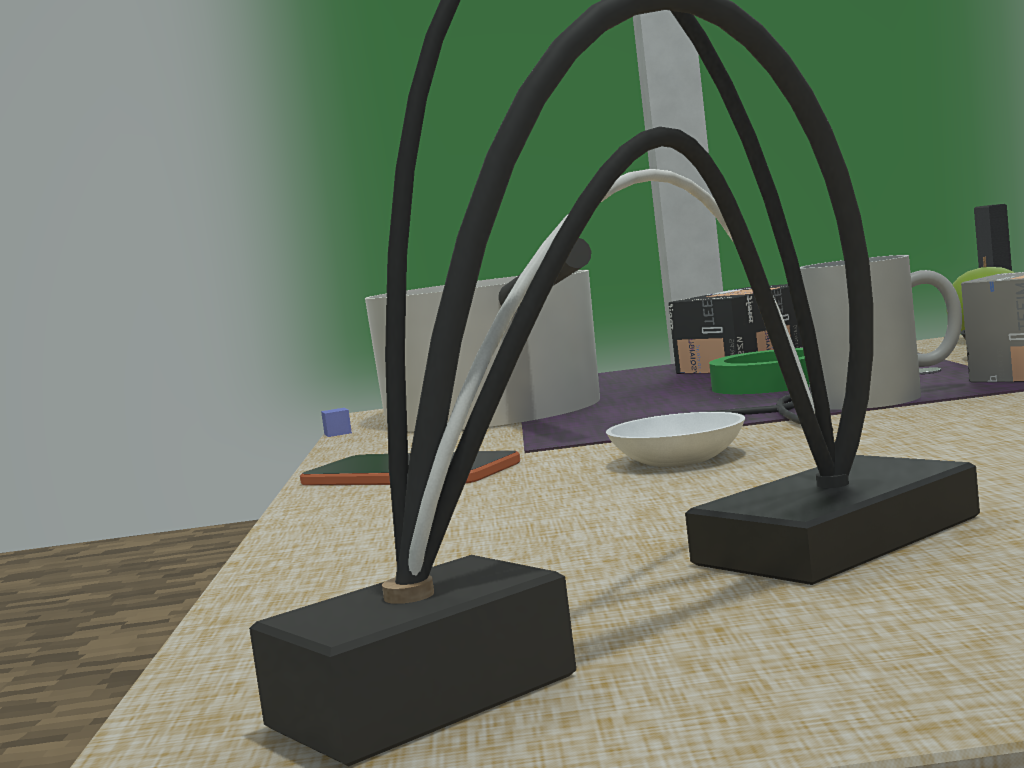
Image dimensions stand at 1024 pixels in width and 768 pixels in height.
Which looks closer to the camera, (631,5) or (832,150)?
(631,5)

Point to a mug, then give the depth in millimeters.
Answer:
(889,327), 890 millimeters

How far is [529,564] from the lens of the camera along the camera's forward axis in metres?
0.587

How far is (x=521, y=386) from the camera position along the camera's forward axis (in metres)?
1.038

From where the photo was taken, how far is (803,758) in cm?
34.4

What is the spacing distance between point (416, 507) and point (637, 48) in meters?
2.272

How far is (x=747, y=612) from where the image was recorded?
47.7 cm

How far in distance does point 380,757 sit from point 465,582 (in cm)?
6.9

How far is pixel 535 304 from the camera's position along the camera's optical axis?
0.425 meters

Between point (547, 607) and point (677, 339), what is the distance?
0.831 metres

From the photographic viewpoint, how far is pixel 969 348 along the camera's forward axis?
950 mm

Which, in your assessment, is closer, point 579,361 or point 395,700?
point 395,700

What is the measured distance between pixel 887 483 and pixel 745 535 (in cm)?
7.3

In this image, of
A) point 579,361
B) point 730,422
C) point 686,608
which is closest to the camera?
point 686,608

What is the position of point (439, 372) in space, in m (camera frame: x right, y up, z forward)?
(-0.024, 0.004, 0.416)

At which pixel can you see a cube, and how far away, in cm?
[336,422], 111.2 cm

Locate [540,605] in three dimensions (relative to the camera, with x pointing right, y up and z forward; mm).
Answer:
(10, -74, 421)

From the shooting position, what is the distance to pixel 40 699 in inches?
137.17

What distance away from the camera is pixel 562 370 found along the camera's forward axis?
1057 mm
